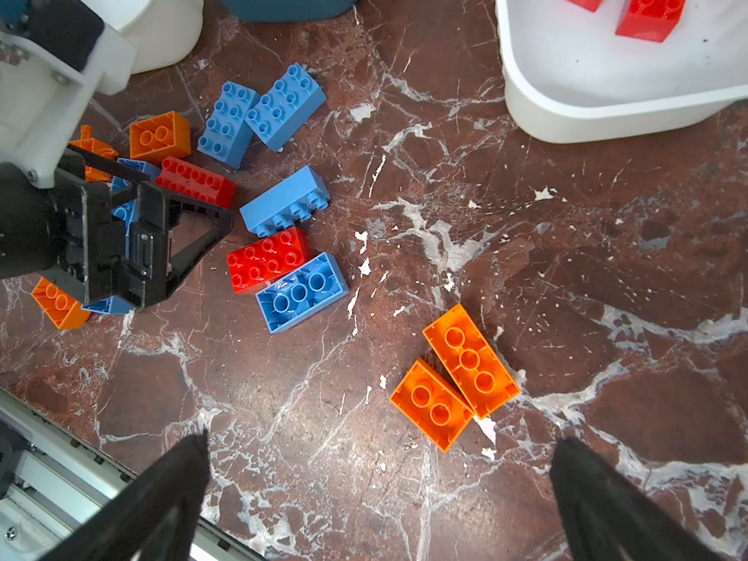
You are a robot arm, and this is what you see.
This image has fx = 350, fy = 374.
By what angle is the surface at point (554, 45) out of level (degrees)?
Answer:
1
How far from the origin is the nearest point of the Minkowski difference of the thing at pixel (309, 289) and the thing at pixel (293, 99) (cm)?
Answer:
10
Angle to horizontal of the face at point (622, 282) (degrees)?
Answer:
0
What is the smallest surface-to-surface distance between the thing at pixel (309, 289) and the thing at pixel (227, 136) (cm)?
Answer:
11
